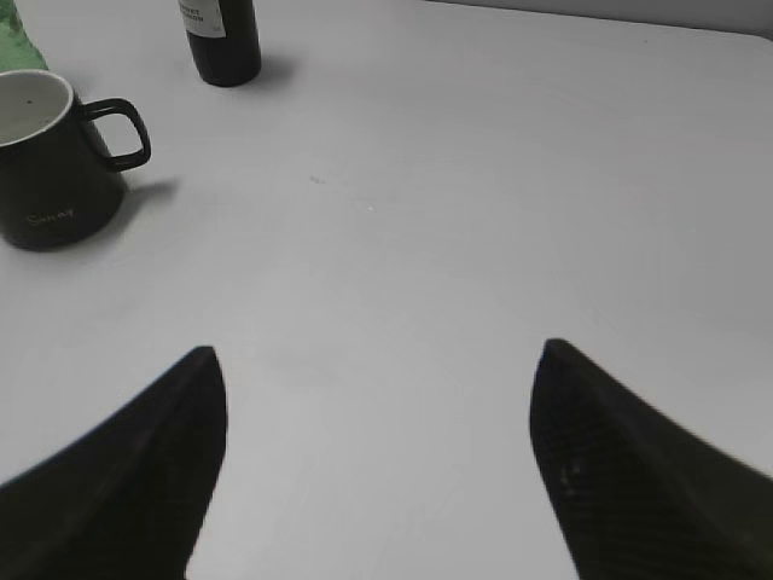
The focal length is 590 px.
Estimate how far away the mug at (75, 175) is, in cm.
38.9
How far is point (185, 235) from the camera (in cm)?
41.9
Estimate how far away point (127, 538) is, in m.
0.08
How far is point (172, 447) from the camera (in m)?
0.09
